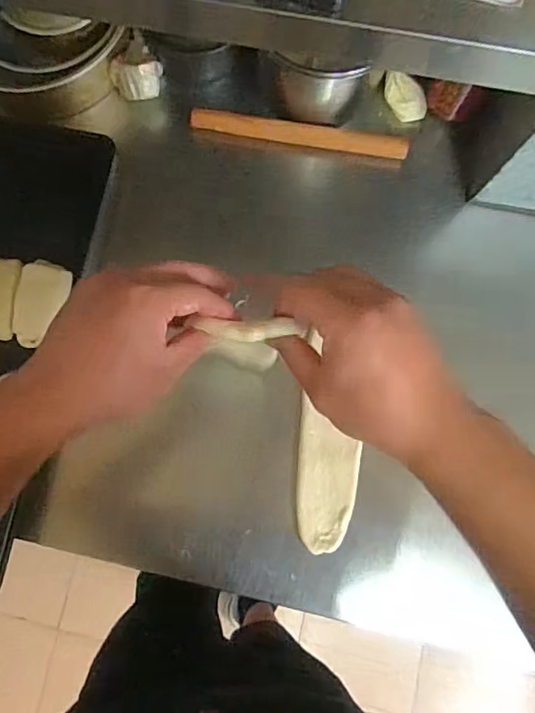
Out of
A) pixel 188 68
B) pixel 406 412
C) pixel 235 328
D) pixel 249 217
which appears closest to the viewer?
pixel 406 412

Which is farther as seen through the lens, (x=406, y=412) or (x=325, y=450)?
(x=325, y=450)

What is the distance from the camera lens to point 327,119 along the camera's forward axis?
0.743m

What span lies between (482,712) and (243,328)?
4.981 feet

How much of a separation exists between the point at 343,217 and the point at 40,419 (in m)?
0.575

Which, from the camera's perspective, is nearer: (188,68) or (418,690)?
(188,68)

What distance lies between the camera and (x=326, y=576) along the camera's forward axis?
25.75 inches

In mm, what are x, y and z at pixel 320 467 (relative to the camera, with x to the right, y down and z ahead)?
(62, 134, 657)

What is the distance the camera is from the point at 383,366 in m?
0.312

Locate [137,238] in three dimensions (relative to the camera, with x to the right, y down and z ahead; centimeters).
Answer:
(-19.5, -17.7, 78.6)

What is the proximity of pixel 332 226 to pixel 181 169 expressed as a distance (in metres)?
0.235

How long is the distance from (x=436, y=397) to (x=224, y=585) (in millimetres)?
435

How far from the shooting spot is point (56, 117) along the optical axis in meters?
0.724

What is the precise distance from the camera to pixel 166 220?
790mm

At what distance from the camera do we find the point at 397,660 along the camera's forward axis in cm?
135.9

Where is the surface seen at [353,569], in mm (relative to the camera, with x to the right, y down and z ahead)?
(101, 254, 654)

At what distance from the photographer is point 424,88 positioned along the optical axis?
2.360 feet

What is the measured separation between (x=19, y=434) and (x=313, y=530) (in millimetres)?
433

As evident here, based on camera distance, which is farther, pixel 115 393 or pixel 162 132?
pixel 162 132

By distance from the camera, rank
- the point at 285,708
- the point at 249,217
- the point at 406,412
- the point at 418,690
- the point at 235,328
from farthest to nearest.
the point at 418,690 > the point at 249,217 > the point at 285,708 > the point at 235,328 > the point at 406,412

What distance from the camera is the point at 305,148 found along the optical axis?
754 mm

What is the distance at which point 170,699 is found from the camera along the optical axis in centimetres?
49.9

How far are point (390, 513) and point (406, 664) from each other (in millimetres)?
908
